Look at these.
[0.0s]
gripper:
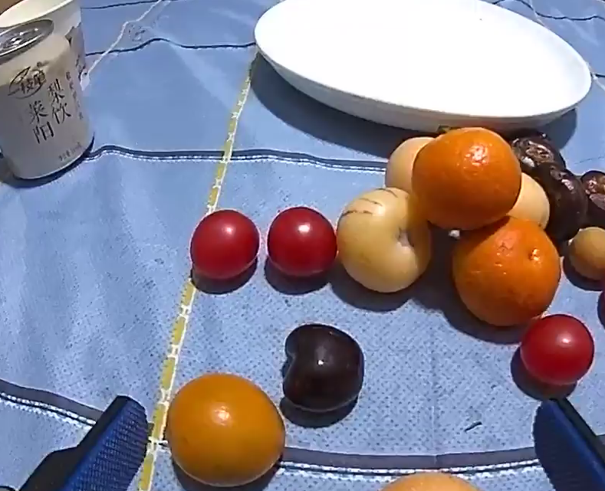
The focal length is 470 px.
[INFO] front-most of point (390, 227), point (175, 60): point (390, 227)
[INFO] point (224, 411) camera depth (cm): 13
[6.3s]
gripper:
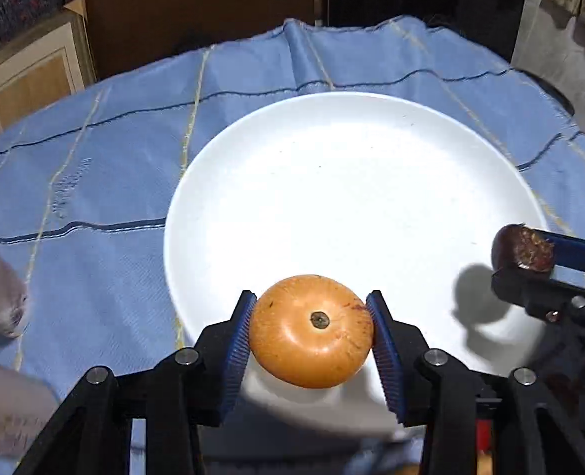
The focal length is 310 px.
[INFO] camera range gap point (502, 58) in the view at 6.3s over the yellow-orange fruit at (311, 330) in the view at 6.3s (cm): 95
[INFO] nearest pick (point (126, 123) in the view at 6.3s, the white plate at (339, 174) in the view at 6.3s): white plate at (339, 174) in the view at 6.3s
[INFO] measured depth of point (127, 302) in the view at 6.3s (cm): 19
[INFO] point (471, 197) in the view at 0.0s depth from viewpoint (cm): 16
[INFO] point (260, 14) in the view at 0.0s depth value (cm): 45
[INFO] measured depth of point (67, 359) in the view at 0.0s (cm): 18
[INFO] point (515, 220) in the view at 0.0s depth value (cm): 18
